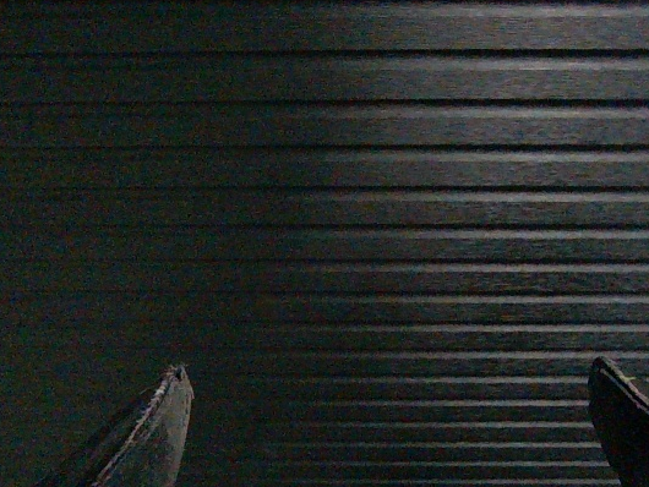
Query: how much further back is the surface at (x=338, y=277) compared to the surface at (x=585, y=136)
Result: 4.5cm
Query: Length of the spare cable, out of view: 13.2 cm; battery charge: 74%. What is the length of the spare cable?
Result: The spare cable is 13.2 cm long.
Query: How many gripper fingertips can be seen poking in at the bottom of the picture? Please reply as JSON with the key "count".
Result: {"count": 2}
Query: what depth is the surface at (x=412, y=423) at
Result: 36.9cm
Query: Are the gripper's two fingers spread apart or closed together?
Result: The gripper's fingers are spread wide apart.
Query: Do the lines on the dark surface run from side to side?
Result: Yes, the lines run horizontally across the surface.
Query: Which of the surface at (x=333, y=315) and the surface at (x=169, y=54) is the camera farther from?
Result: the surface at (x=333, y=315)
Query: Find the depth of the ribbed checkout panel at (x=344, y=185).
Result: 27.7cm
